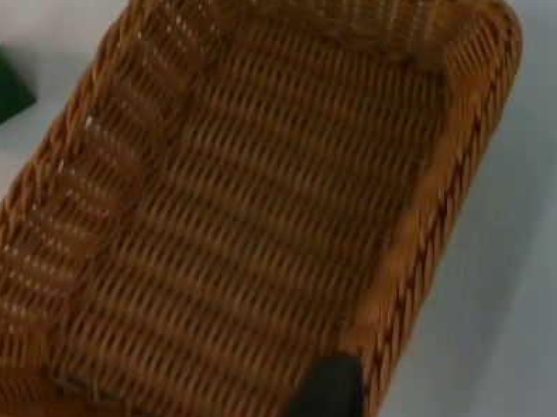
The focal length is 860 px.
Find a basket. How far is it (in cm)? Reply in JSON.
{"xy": [230, 213], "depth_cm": 45.8}
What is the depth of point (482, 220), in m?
0.47
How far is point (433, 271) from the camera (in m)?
0.40
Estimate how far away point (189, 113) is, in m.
0.48
